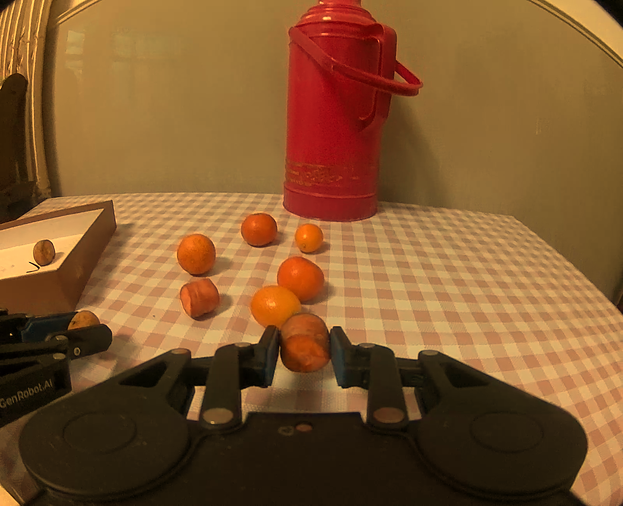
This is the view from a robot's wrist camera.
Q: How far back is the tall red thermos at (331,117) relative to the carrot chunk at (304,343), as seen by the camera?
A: Approx. 22.4 centimetres
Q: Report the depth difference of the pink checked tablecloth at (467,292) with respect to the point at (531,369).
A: Approx. 9.8 centimetres
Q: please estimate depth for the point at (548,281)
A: Approx. 28.0 centimetres
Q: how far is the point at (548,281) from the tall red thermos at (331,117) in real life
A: Approx. 36.5 centimetres
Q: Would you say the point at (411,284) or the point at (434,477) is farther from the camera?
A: The point at (411,284)
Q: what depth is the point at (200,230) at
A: Approx. 37.2 centimetres
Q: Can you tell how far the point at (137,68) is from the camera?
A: Approx. 44.7 centimetres
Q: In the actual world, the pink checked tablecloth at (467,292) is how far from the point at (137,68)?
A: Approx. 72.2 centimetres
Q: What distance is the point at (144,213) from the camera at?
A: Approx. 43.2 centimetres
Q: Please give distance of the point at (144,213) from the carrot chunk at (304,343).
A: Approx. 42.6 centimetres
